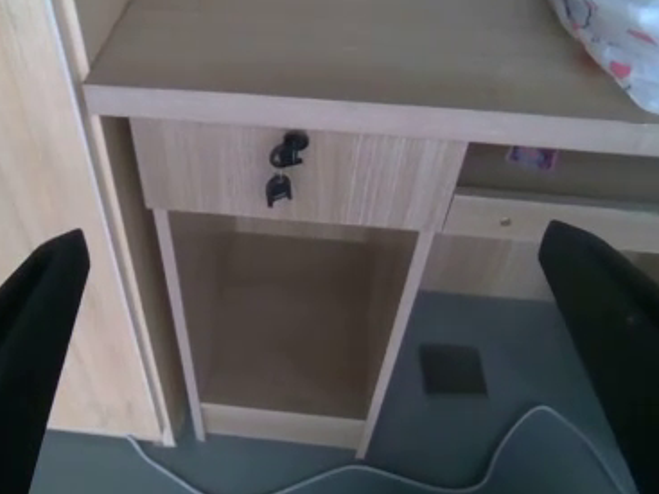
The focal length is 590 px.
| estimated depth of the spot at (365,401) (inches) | 37 |
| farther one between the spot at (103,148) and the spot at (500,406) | spot at (500,406) |
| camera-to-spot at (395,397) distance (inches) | 42 |
